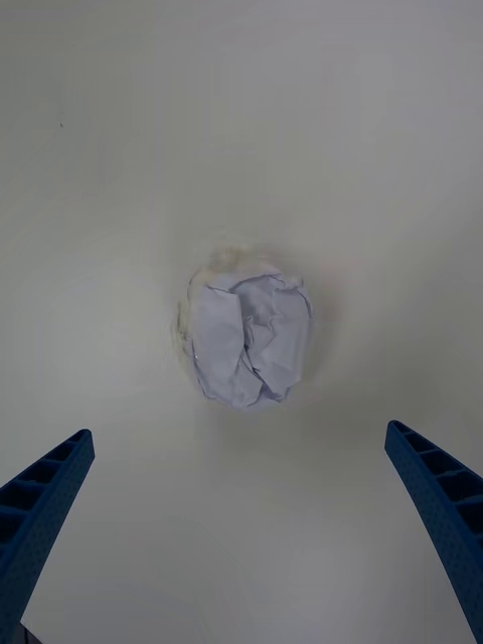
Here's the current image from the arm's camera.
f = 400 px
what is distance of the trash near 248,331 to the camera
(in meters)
~0.163 meters
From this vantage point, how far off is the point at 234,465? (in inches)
~9.2 inches
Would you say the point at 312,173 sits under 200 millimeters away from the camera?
no
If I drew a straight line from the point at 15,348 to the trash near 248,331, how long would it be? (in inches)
~6.2 inches
